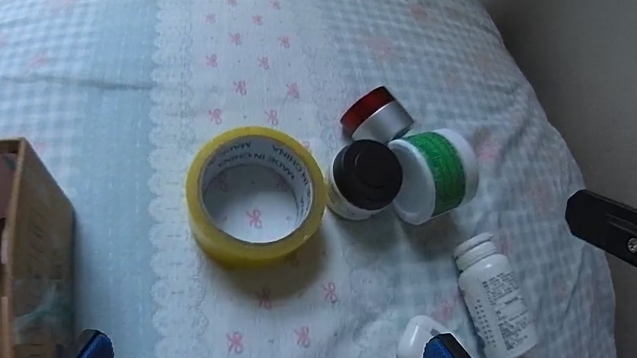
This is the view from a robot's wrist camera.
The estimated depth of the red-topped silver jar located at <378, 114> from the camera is 27.3 centimeters.
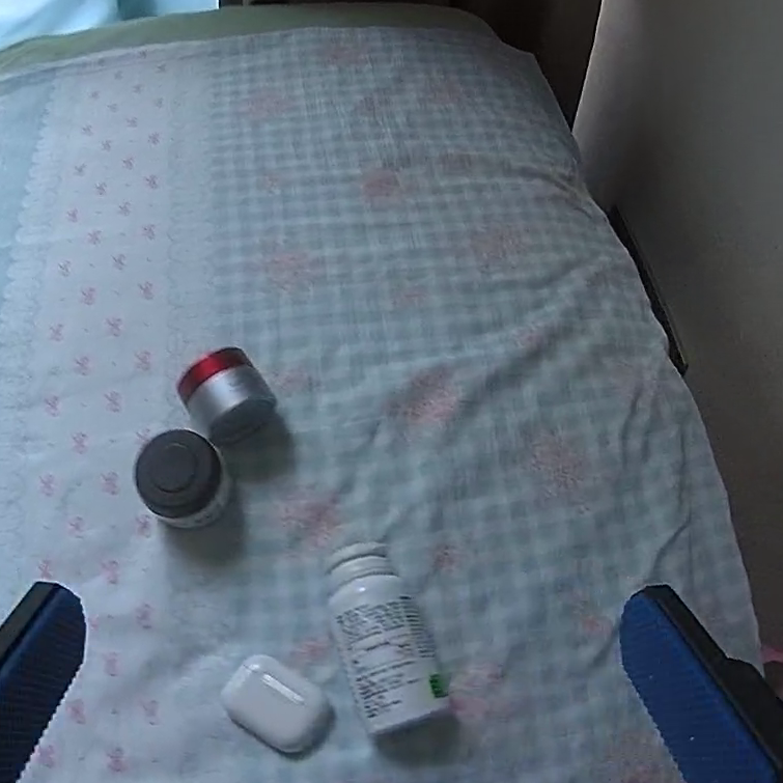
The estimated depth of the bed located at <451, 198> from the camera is 51.4 centimeters.
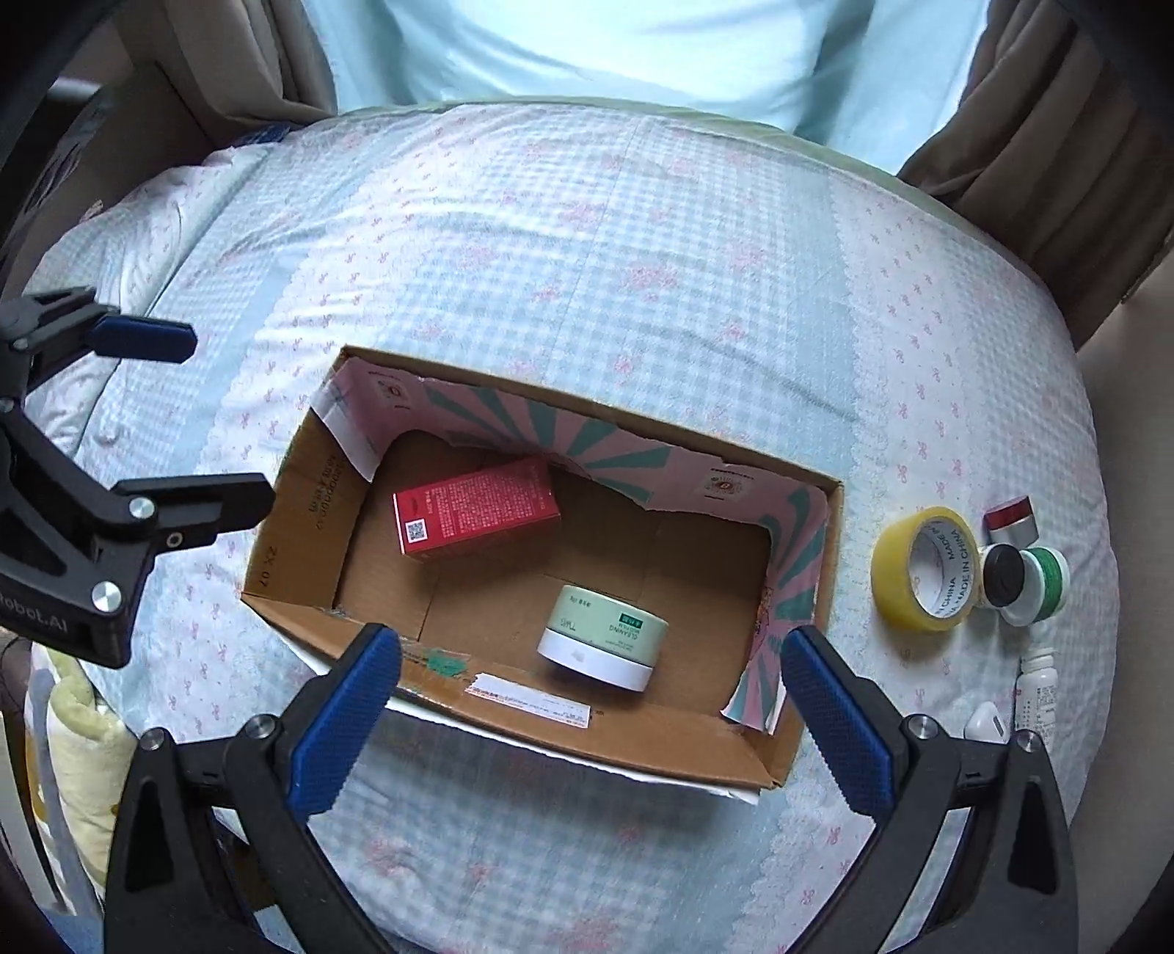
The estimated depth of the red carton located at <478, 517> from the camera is 27.3 centimeters.
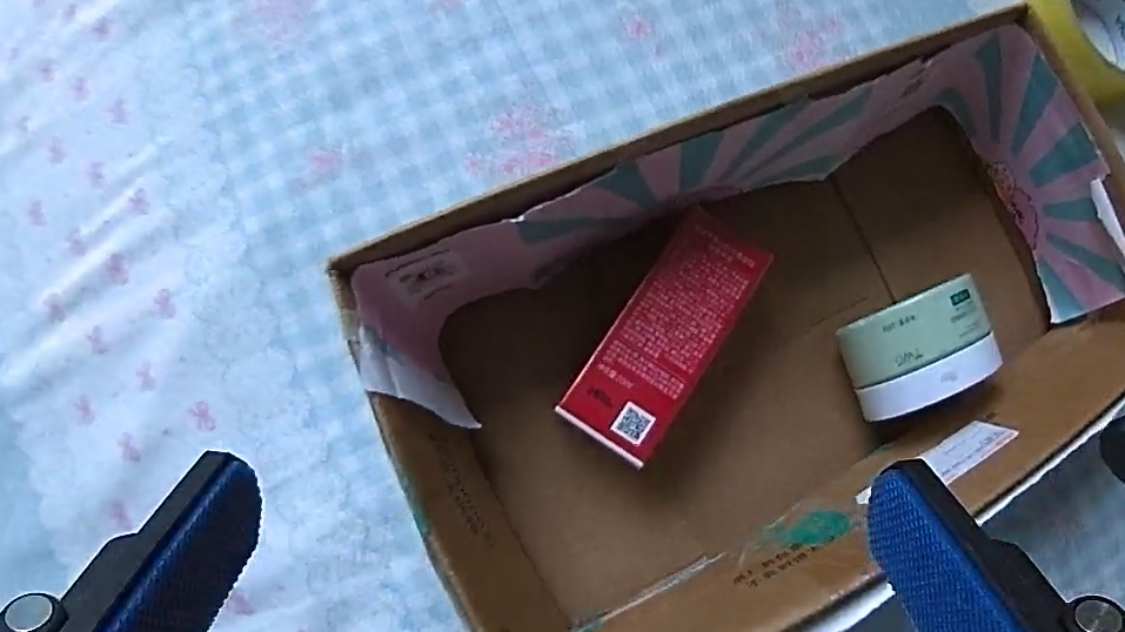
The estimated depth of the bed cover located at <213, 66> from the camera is 35.2 centimeters.
